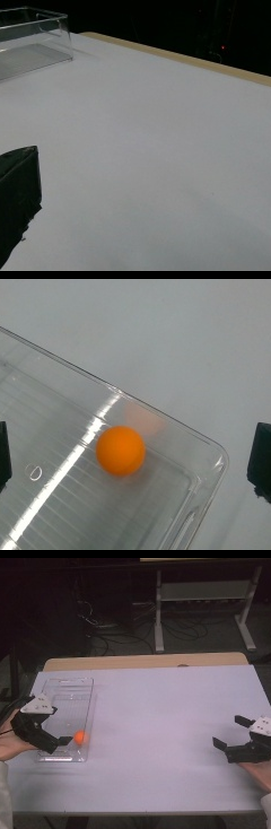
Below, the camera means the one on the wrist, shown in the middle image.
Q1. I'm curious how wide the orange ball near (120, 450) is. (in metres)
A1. 0.039 m.

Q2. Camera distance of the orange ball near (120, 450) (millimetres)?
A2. 190 mm.

